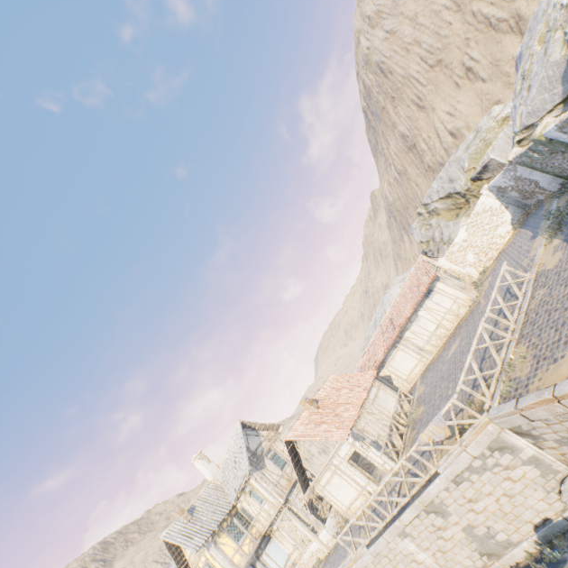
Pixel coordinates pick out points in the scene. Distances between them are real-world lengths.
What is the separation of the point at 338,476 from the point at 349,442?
286 centimetres

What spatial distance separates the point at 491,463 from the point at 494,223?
17.4 metres

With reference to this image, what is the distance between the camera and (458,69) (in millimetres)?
40622

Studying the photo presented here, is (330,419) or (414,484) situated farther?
(330,419)

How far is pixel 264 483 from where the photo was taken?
67.4 feet

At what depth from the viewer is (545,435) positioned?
8.26m

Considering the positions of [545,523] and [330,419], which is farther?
[330,419]

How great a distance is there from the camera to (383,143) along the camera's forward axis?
70.8 metres

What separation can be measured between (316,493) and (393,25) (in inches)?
3016

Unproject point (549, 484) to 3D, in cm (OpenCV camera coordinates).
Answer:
(827, 623, 898)

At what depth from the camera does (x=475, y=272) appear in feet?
72.6

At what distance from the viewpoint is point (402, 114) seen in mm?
56201

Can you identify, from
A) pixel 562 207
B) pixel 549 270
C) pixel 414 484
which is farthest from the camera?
pixel 562 207

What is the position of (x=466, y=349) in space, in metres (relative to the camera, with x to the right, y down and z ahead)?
(9.99, 3.56, 15.74)

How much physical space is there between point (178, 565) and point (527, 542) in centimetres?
2325

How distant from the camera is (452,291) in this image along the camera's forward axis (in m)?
20.4

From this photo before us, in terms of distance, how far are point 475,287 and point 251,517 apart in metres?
24.0

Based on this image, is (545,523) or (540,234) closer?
(545,523)

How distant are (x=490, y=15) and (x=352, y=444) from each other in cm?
4870

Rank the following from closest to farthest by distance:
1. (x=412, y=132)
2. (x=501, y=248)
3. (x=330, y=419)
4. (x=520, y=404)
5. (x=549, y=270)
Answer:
(x=520, y=404), (x=549, y=270), (x=330, y=419), (x=501, y=248), (x=412, y=132)

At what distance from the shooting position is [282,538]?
2172cm

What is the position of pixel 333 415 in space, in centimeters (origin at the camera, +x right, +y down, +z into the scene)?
(314, 828, 1827)

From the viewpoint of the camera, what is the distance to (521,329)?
10.9 m
